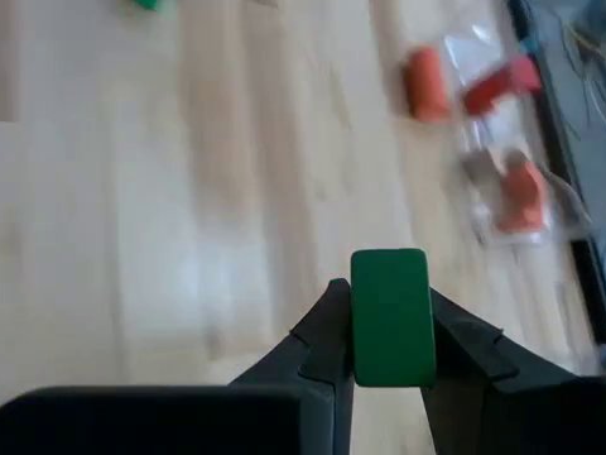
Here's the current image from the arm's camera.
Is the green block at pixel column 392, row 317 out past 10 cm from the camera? no
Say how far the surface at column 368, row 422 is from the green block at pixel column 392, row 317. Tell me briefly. Approximately 24.5 cm.
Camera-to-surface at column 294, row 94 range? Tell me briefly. Roughly 32.5 cm from the viewpoint.
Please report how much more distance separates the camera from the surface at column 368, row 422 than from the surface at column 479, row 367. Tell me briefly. My estimate is 22.4 cm.
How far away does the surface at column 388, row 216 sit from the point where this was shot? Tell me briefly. The surface at column 388, row 216 sits about 33.9 cm away.
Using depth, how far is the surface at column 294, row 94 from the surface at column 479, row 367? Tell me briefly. Roughly 29.3 cm in a straight line.
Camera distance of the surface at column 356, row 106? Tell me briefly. Depth: 35.2 cm.
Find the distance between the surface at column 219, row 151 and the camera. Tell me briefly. Roughly 28.6 cm from the viewpoint.
